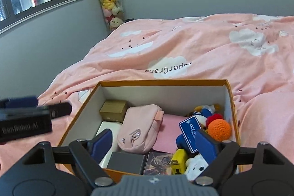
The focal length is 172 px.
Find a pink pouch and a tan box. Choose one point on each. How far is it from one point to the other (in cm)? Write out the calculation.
Pink pouch: pixel (138, 131), depth ≈ 34.5 cm
Tan box: pixel (113, 110), depth ≈ 39.4 cm
Difference in the image plane ≈ 7.5 cm
Depth difference = 39.4 - 34.5 = 4.9 cm
Straight-line distance = √(difference in the image plane² + depth difference²) = √(7.5² + 4.9²) = 9.0 cm
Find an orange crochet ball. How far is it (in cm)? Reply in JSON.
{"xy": [220, 128], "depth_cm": 26.7}
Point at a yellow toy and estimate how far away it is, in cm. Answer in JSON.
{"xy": [179, 161], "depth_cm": 27.1}
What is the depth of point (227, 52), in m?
0.52
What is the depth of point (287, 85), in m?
0.41
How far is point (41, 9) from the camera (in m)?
1.28
